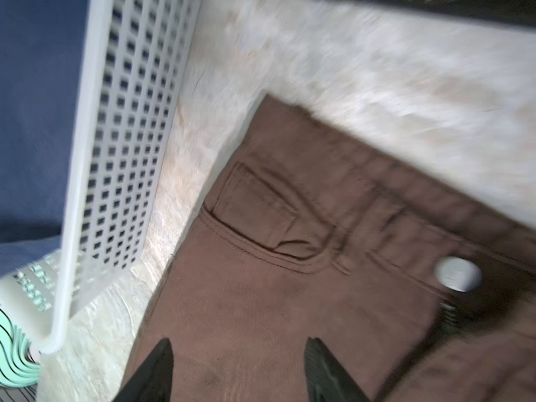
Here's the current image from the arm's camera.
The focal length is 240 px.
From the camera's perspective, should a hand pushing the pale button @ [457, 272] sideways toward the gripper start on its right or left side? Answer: right
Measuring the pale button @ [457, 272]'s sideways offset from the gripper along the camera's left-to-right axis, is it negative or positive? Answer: positive
